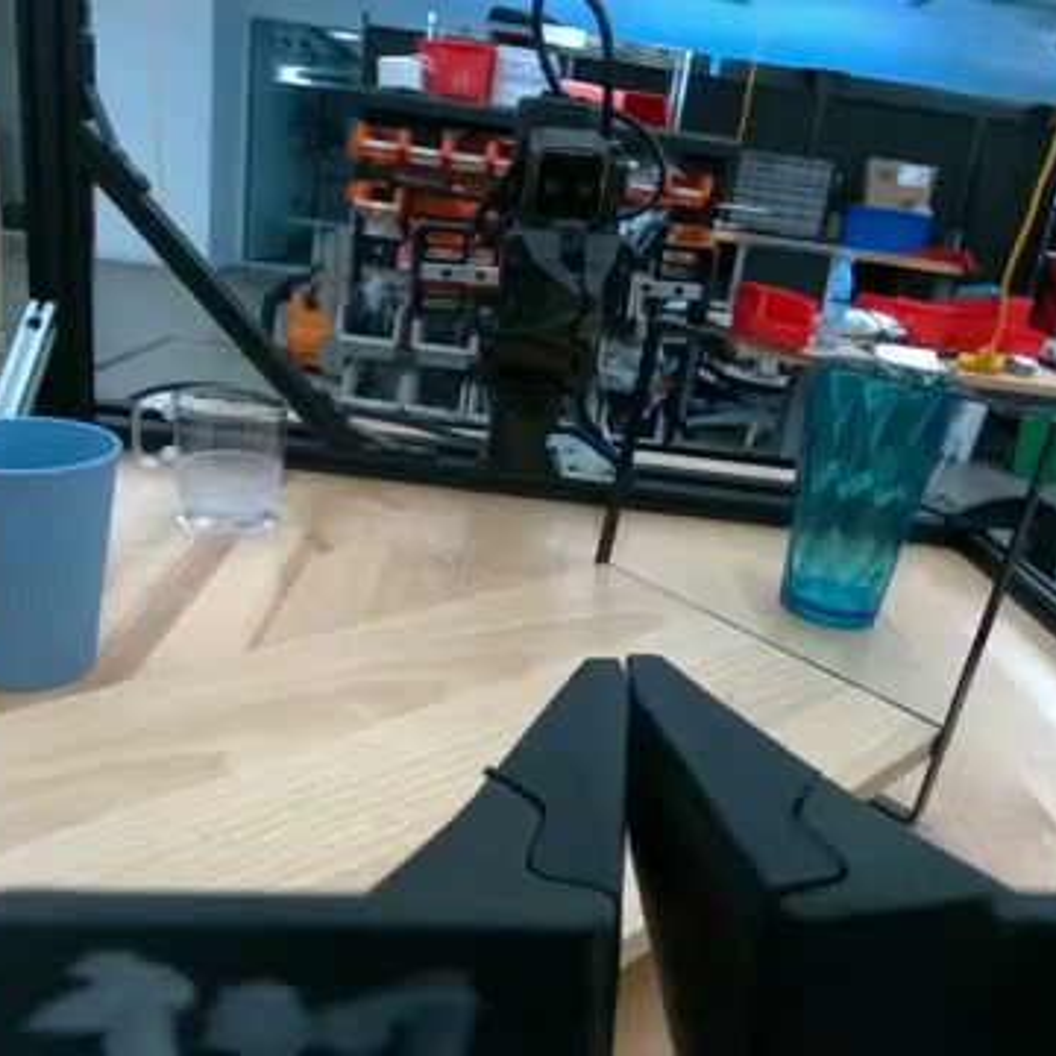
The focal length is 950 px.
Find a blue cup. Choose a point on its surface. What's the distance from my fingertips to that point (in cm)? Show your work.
Where the fingertips would meet: at (619, 695), depth ≈ 10.9 cm
Blue cup: at (16, 473), depth ≈ 37.0 cm
Forward = object depth - fingertip depth = 37.0 - 10.9 = 26.1 cm
Right of the fingertips ≈ -21.0 cm
Down from the fingertips ≈ -4.2 cm
Straight-line distance = √(forward² + right² + down²) = √(26.1² + (-21.0)² + (-4.2)²) = 33.8 cm
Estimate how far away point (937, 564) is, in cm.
72.4
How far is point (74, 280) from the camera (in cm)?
70.1
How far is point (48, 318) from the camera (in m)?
0.696
